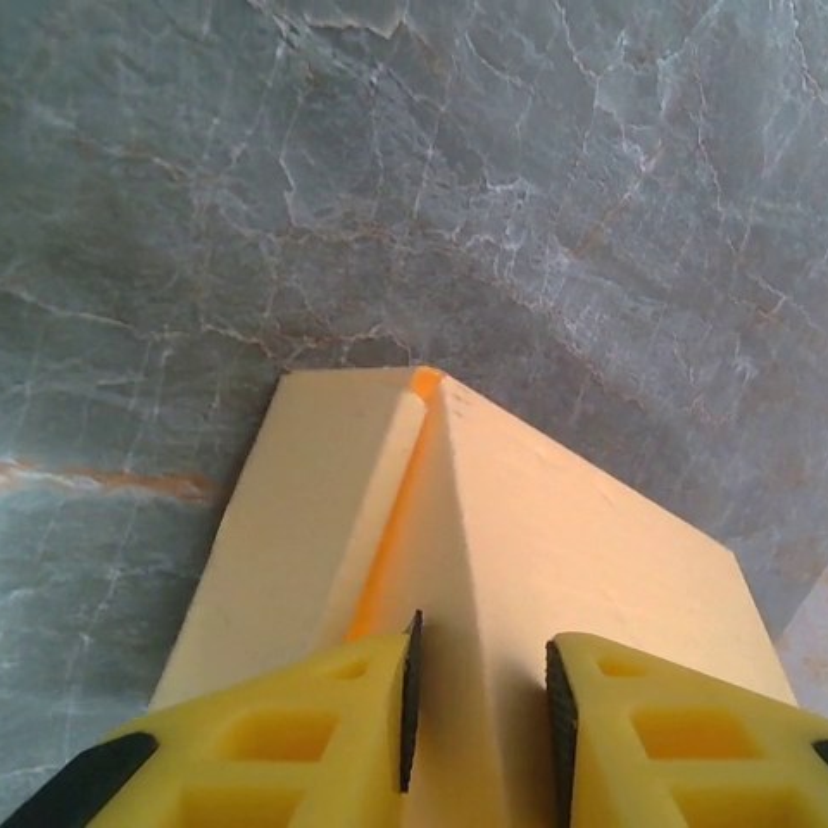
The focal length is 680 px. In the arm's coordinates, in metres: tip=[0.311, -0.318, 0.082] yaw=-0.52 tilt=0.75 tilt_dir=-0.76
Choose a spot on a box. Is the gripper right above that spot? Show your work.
Box: at (583, 552)
Where the gripper would land: (479, 666)
Gap right in the picture: about 0.036 m
Gap up in the picture: about -0.013 m, ignoring height (the point only appears above the landing spot because of the viewpoint)
Picture right, in the arm's axes = (cos(yaw), sin(yaw)) = (cos(-0.52), sin(-0.52)) = (0.868, -0.497)
Picture up, in the arm's axes = (-sin(yaw), cos(yaw)) = (0.497, 0.868)
Move = gap right * picture right + gap up * picture up = 0.036 * (0.868, -0.497) + (-0.013) * (0.497, 0.868) = (0.025, -0.029) m
Target = tip + move = (0.311, -0.318) + (0.025, -0.029) = (0.336, -0.347) m
Length of the move = sqrt(0.025^2 + (-0.029)^2) = 0.038 m
Lined up (within 0.02 m)? 0.038 >= 0.02, so no
